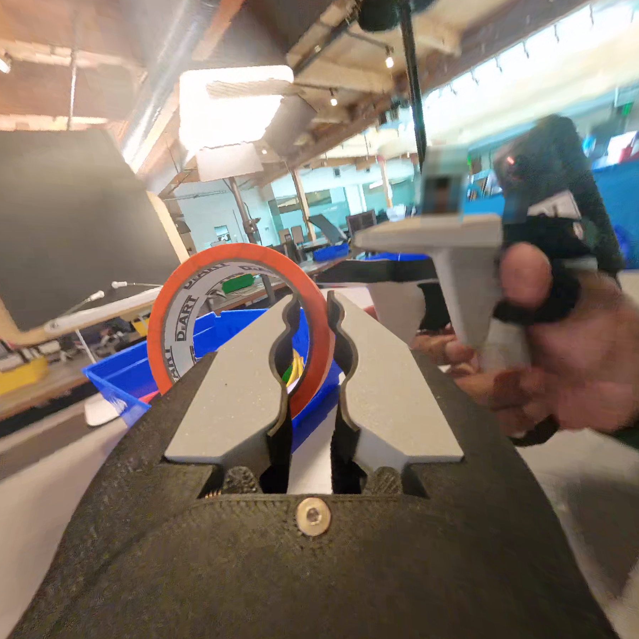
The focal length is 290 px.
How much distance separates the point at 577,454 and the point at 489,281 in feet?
0.538

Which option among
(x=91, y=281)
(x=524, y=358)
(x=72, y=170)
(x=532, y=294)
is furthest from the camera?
(x=72, y=170)

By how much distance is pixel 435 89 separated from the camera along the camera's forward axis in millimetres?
5059

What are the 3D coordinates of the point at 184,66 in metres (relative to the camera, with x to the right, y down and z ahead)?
(-1.169, -2.190, 2.481)

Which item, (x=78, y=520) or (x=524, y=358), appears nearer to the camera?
(x=78, y=520)

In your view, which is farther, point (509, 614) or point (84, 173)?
point (84, 173)

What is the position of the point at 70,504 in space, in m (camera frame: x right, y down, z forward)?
(-0.259, 0.193, 0.286)

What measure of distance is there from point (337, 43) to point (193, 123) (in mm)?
5021

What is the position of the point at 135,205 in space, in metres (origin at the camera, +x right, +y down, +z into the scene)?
(-0.387, -0.239, 0.593)

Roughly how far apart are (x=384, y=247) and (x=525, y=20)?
650.9 centimetres

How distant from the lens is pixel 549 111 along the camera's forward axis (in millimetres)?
4300

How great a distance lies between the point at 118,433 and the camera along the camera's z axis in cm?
39.7

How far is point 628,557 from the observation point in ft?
0.476

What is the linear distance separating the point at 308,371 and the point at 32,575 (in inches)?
11.93

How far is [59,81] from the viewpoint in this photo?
10.529 feet

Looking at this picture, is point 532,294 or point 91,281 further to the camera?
point 91,281

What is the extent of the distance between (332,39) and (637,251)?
406.0cm

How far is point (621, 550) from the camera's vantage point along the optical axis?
14.8 cm

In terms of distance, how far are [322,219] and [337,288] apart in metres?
2.555

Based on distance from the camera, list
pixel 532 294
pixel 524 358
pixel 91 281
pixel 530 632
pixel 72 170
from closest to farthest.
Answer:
pixel 530 632, pixel 532 294, pixel 524 358, pixel 91 281, pixel 72 170

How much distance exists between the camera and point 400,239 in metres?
0.121

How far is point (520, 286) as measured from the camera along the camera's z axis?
0.442ft

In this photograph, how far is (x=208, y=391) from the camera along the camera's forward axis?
0.259ft
